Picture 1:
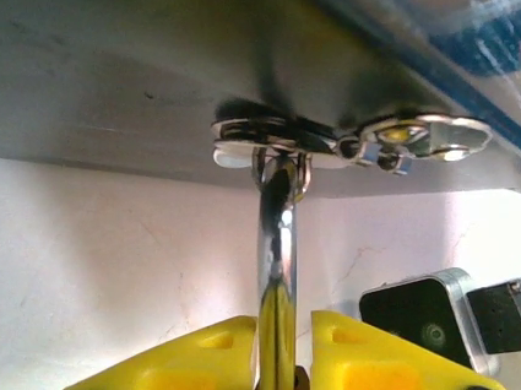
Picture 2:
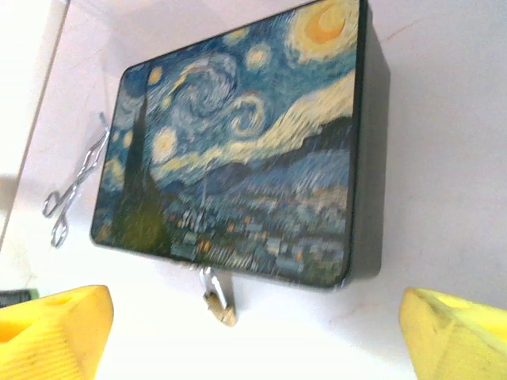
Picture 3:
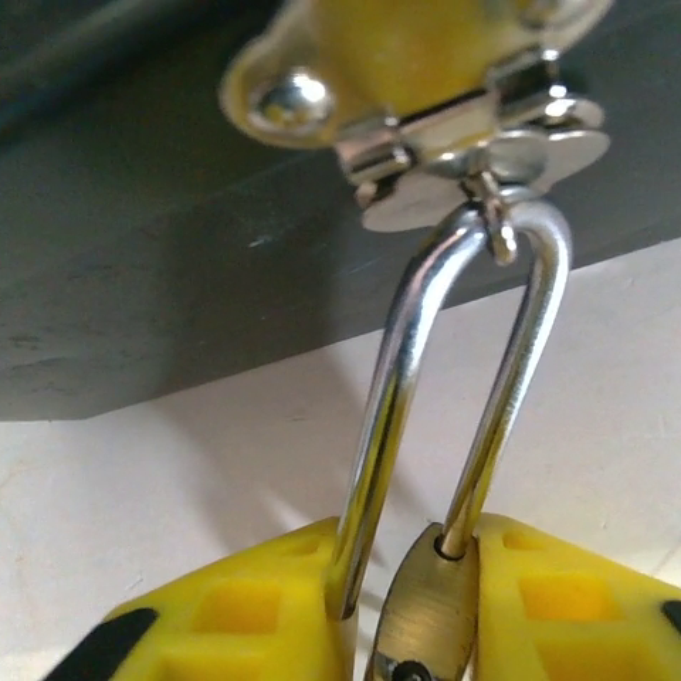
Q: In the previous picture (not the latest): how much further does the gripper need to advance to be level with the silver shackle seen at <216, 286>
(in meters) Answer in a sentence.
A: Looking down the gripper's axis, the fingertips are behind the silver shackle seen at <216, 286> by 0.15 meters.
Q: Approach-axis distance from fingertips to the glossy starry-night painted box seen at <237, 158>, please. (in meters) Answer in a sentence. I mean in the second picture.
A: The gripper's remaining advance to be level with the glossy starry-night painted box seen at <237, 158> is 0.12 meters.
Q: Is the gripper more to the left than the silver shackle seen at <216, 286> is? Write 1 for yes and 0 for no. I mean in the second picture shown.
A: 0
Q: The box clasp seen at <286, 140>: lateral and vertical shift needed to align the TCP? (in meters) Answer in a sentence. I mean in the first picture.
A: The end effector points straight at the box clasp seen at <286, 140> after shifting 0.00 meters right and 0.04 meters up.
